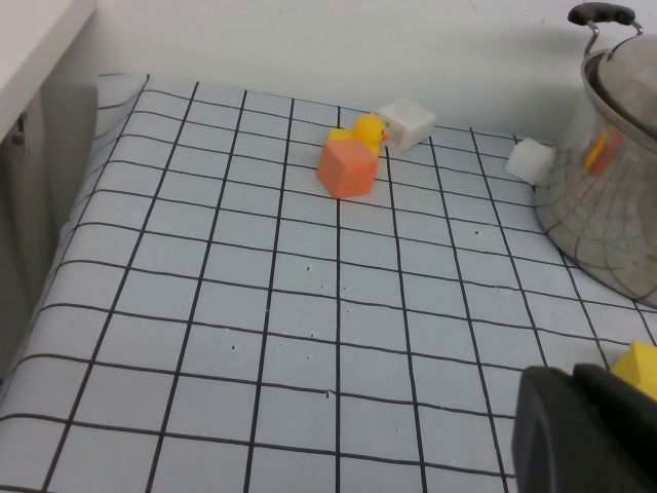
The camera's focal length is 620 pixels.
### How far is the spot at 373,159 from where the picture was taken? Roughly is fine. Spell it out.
Five hundred thirty-nine millimetres.

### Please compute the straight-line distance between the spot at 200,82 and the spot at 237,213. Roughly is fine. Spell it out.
Two hundred thirty-four millimetres.

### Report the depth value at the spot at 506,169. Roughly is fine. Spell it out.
Six hundred fifty millimetres.

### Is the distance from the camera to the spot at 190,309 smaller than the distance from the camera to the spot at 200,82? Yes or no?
Yes.

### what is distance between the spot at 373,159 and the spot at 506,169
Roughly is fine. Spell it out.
One hundred eighty-five millimetres.

